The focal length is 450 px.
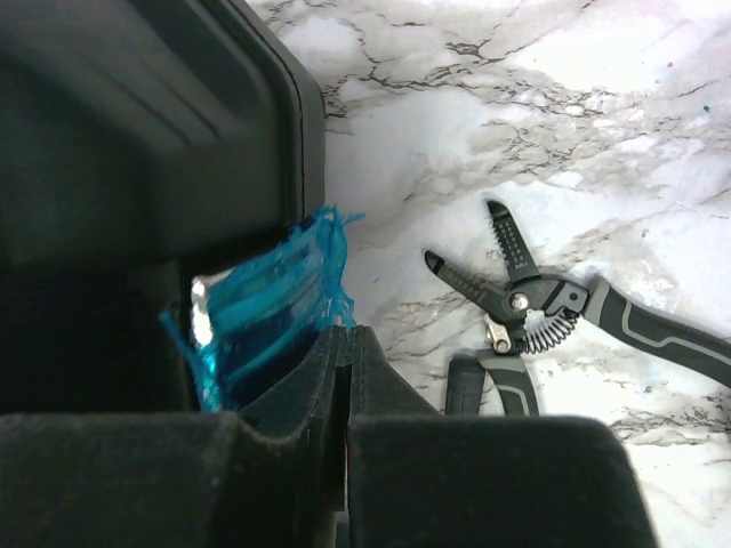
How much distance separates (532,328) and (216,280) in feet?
0.558

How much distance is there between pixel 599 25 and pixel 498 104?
4.7cm

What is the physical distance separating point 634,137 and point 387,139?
10.7 centimetres

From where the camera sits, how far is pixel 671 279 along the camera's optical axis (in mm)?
202

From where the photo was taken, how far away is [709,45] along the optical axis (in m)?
0.172

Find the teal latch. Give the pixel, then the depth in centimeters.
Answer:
(268, 303), 11.1 centimeters

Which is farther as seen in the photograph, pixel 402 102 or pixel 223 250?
pixel 402 102

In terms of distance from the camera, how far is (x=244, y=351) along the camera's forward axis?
0.103 metres

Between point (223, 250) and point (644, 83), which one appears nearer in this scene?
point (223, 250)

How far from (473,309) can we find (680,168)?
109 mm

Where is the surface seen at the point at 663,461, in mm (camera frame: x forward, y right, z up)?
(231, 154, -97)

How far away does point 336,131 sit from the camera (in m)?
0.217

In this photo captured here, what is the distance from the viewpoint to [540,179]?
0.202 metres

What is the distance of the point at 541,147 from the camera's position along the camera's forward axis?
0.648ft

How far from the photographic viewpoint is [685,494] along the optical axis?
0.767ft

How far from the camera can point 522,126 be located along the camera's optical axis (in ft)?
0.645

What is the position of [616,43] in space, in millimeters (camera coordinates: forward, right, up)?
(179, 100, 94)

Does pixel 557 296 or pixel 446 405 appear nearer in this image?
pixel 557 296
